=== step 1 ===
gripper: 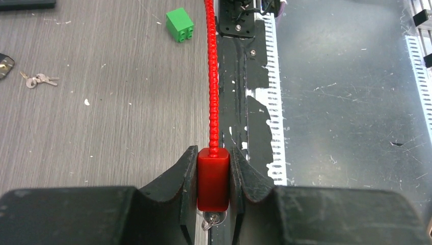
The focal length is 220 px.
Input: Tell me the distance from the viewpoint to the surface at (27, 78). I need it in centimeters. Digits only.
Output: 32.0
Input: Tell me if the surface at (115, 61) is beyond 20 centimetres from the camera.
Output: yes
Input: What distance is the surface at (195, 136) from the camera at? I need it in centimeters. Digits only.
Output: 35.5
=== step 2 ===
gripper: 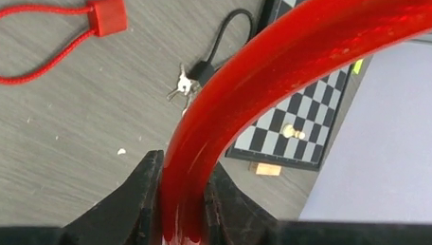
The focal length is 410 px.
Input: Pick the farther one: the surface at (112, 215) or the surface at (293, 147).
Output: surface at (293, 147)
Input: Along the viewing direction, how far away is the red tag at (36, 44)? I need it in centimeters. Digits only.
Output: 33.9
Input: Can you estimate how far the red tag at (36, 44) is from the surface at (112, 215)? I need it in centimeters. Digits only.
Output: 29.5
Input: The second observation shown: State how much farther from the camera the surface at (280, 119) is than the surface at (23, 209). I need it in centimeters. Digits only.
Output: 27.4
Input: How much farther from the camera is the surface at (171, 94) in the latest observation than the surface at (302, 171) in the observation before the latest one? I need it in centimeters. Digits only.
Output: 10.3
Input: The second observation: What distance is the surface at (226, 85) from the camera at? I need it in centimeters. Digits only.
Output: 7.9
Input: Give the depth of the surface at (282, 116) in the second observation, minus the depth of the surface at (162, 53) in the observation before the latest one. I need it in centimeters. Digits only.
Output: 27.0
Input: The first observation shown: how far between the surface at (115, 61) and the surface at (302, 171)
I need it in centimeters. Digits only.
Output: 36.3
